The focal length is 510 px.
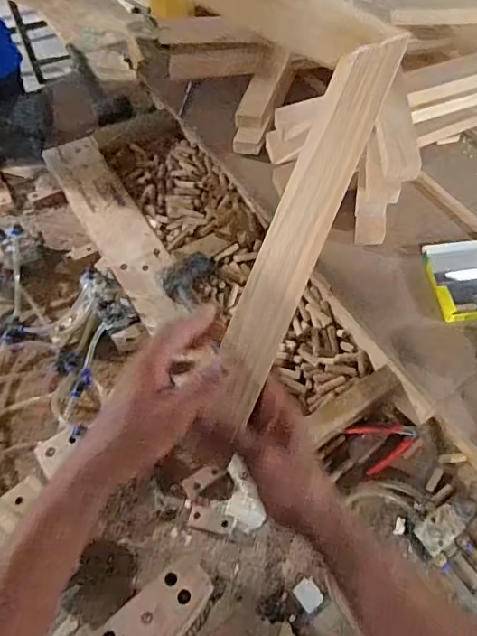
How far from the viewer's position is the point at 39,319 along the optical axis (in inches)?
37.52

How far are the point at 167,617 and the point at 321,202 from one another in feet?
1.737

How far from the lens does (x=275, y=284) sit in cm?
46.6

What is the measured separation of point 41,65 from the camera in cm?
246.6

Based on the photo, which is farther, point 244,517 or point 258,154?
point 258,154

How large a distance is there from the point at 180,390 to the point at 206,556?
16.55 inches

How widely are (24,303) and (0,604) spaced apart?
646mm

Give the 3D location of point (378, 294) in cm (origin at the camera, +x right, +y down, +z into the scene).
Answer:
(22.6, -4.0, 79.2)

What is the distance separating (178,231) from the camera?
962 mm

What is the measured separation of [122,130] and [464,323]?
2.728 ft

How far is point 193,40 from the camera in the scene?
1.038 m

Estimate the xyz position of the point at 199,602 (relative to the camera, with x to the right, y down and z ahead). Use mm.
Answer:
(-42, 340, 673)

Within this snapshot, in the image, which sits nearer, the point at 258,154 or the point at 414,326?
the point at 414,326

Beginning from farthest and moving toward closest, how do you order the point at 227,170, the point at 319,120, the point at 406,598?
the point at 227,170 > the point at 406,598 > the point at 319,120

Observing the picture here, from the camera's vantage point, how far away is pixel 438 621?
0.709 meters

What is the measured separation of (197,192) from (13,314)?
396 mm

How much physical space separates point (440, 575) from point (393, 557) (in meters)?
0.065

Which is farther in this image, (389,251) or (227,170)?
(227,170)

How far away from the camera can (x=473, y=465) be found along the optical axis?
2.571ft

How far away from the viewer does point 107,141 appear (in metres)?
1.107

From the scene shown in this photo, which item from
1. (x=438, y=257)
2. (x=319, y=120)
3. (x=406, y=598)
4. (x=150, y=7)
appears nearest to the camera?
(x=319, y=120)

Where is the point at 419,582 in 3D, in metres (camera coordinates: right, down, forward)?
(0.255, 0.361, 0.726)

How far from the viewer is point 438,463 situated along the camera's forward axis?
78.9 cm
